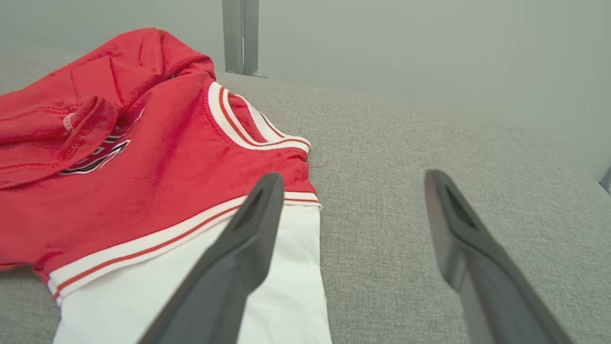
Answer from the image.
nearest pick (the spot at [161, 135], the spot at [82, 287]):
spot at [82, 287]
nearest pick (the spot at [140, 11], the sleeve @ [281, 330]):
sleeve @ [281, 330]
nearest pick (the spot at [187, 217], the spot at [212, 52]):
spot at [187, 217]
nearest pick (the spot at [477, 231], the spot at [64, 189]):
spot at [477, 231]
